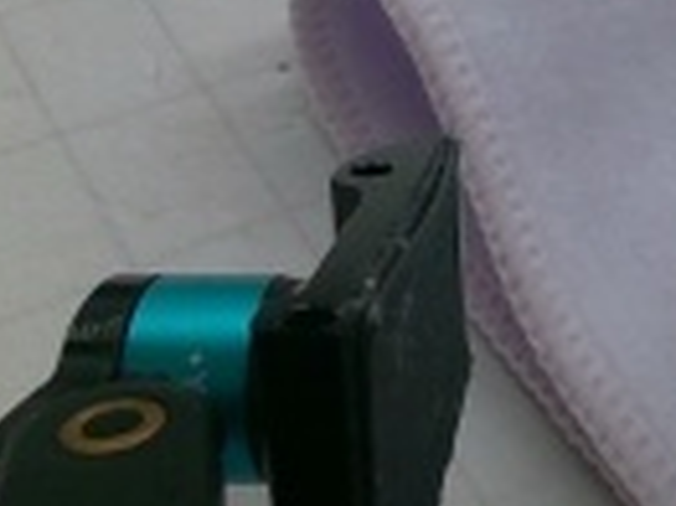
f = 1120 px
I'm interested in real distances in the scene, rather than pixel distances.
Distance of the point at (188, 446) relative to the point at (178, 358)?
1 centimeter

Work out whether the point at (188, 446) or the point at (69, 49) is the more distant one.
the point at (69, 49)

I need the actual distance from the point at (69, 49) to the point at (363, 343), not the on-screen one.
10 centimeters

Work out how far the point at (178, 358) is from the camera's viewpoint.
8 centimeters

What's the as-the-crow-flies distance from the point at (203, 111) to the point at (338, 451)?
9 centimeters

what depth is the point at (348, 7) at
14 centimeters

